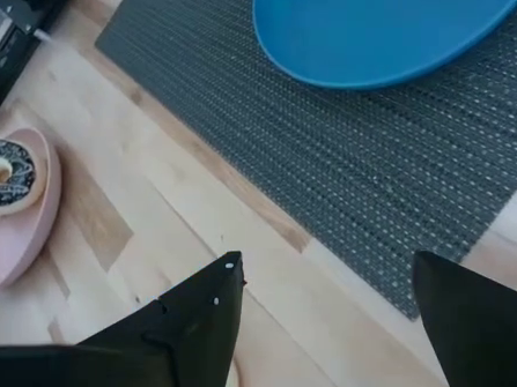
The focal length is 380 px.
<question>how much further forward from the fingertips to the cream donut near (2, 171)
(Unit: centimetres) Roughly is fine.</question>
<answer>The fingertips would draw level with the cream donut near (2, 171) after a forward move of 29 centimetres.</answer>
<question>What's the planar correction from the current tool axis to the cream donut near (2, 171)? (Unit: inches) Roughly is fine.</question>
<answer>Aligning the claw with the cream donut near (2, 171) in the tool frame takes 13 inches left and 2 inches down.</answer>
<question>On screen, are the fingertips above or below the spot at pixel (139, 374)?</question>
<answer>In the photo, the fingertips are above the spot at pixel (139, 374).</answer>
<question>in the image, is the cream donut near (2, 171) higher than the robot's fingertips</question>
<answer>Yes.</answer>
